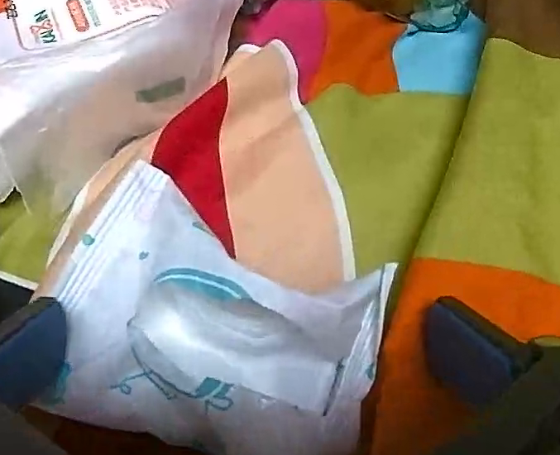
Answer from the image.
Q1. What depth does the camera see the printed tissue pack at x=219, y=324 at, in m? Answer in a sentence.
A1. The printed tissue pack at x=219, y=324 lies at roughly 0.136 m from the camera.

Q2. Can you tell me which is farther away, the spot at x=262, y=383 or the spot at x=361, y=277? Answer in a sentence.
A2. Ranking the spot at x=262, y=383 and the spot at x=361, y=277 by depth, the farther comes out as the spot at x=361, y=277.

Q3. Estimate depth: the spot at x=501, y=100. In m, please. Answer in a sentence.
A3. The distance from the camera to the spot at x=501, y=100 is 0.184 m.

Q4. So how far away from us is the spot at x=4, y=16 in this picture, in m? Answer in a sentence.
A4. The spot at x=4, y=16 sits 0.190 m from the camera.

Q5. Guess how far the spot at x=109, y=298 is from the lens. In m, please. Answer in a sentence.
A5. Relative to the camera, the spot at x=109, y=298 sits at a depth of 0.140 m.

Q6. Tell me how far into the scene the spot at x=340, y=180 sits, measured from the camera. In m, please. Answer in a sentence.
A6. The spot at x=340, y=180 is at a depth of 0.191 m.

